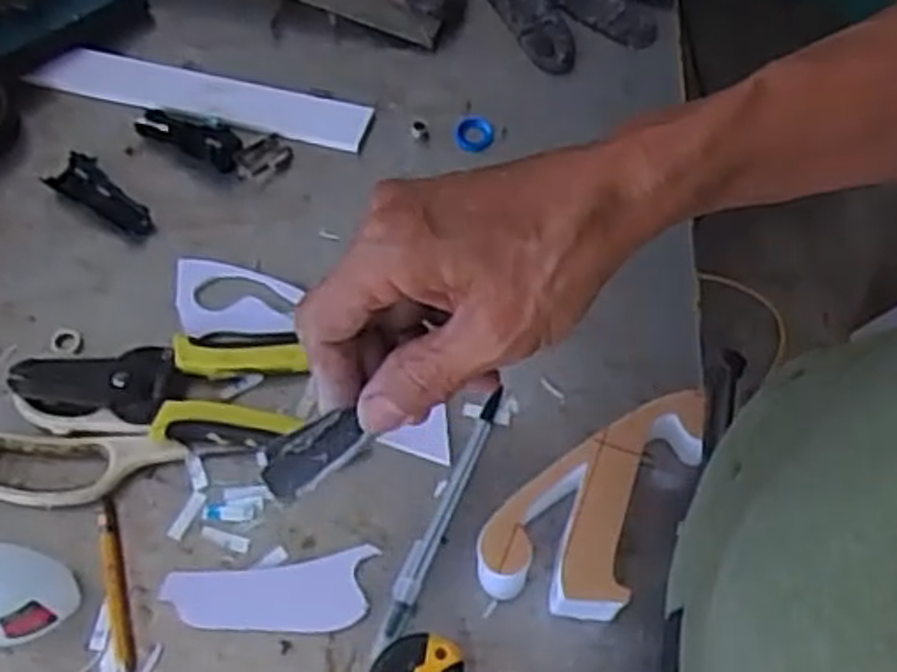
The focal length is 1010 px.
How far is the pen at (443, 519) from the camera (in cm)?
50.5
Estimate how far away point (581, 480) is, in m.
0.470
